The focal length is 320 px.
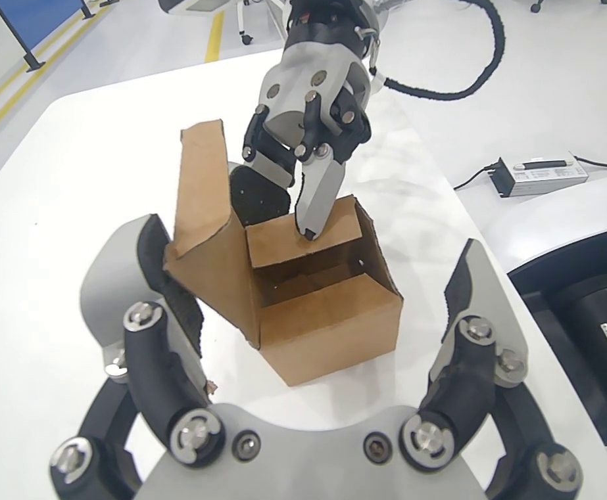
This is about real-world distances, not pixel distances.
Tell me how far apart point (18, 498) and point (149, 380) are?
24.7cm

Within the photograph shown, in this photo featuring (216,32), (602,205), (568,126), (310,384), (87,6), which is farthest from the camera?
(87,6)

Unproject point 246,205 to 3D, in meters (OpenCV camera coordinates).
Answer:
(-0.040, -0.032, 0.224)

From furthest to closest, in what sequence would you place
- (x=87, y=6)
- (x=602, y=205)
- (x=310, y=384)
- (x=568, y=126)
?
(x=87, y=6) → (x=568, y=126) → (x=602, y=205) → (x=310, y=384)

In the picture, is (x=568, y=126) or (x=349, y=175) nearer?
(x=349, y=175)

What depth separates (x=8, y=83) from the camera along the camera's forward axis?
7.737 ft

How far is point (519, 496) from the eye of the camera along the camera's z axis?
0.060 meters

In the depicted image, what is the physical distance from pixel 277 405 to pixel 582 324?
2.036ft

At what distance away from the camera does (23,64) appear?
250.6 cm

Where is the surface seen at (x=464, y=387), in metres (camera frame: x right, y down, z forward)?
(0.036, 0.031, 0.071)

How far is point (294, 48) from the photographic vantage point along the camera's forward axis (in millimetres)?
198

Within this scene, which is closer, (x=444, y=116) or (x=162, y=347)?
(x=162, y=347)

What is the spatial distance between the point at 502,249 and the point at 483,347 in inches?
23.35

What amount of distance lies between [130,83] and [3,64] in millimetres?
2935

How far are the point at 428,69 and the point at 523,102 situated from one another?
1.787ft

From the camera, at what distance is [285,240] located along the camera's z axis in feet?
0.614

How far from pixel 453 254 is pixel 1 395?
0.390m

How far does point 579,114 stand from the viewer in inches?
50.16

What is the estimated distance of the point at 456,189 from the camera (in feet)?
3.593

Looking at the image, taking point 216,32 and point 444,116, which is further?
point 216,32

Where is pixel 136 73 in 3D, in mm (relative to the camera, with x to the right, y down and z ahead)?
(-1250, -1316, 2226)

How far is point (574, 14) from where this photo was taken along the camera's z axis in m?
1.846

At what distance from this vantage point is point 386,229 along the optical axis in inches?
11.49
